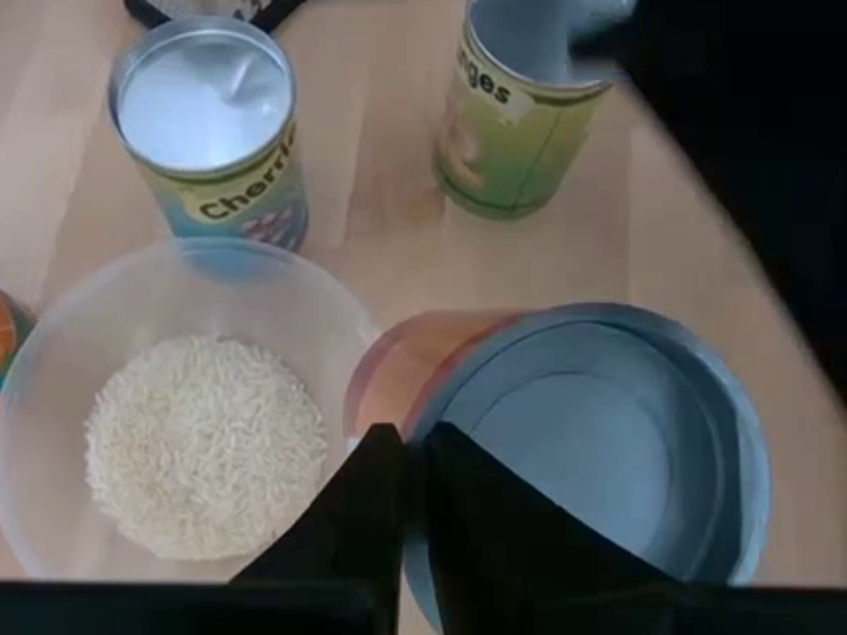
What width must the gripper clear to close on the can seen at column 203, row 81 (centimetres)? 6.1cm.
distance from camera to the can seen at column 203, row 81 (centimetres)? 23.6cm.
